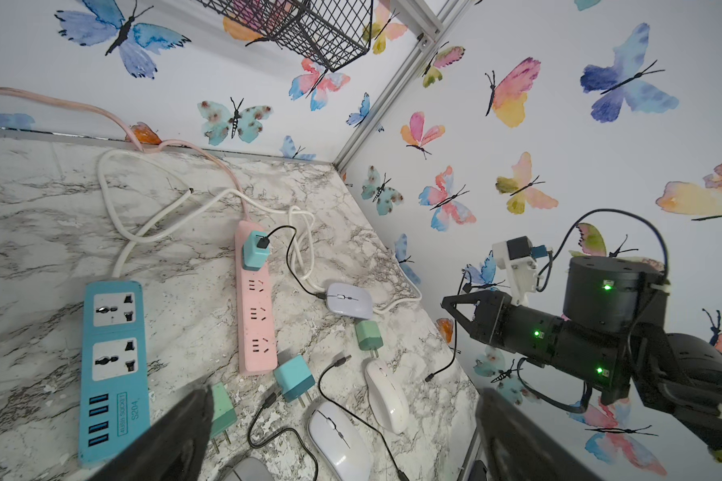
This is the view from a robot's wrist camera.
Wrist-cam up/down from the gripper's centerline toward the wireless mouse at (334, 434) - Down.
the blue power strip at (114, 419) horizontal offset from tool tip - 203 mm to the left.
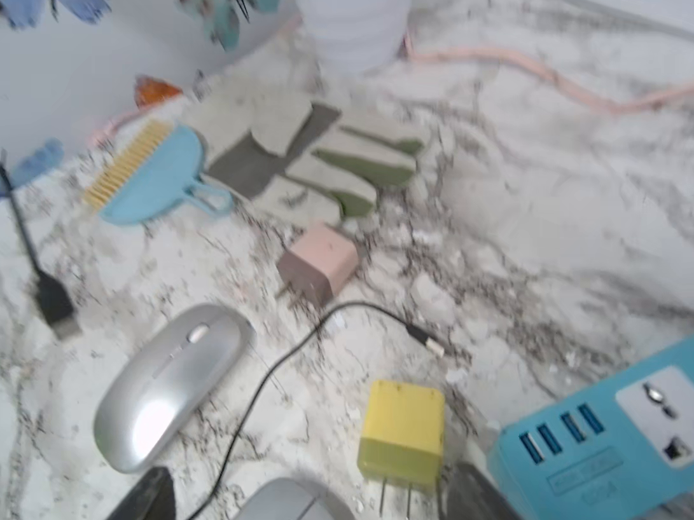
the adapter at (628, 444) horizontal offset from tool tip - 146 mm to the right.
